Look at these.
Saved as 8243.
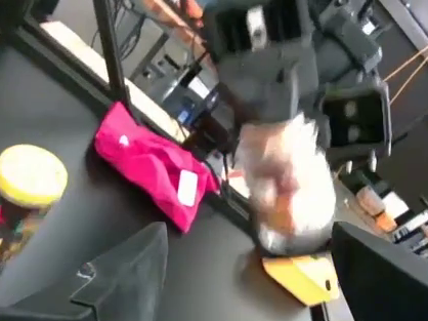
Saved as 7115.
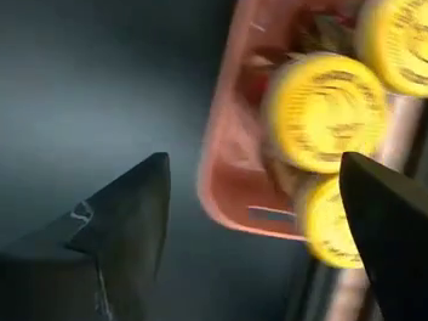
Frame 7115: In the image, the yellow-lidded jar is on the right.
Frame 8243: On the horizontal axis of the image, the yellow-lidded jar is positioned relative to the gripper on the left.
